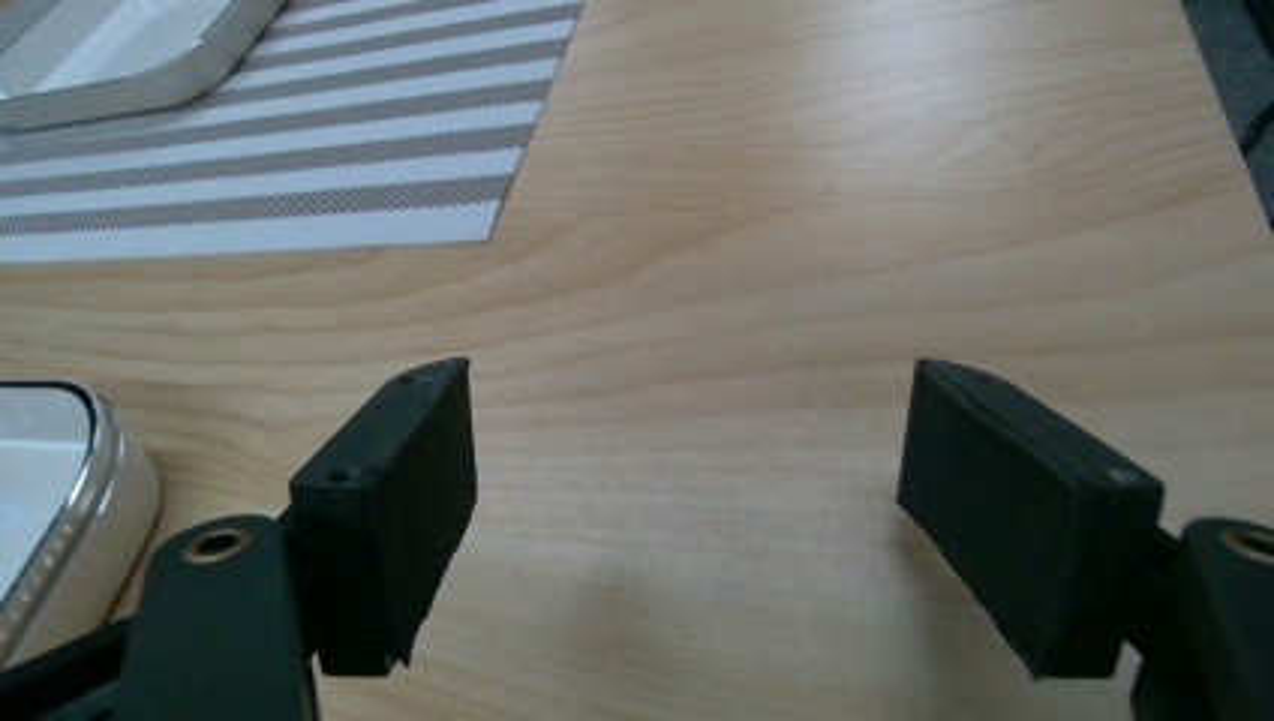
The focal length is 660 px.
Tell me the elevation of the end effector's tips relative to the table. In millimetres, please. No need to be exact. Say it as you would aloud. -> Twenty-one millimetres
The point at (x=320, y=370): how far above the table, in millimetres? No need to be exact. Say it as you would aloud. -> Zero millimetres
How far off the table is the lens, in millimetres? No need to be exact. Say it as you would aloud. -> One hundred seventeen millimetres
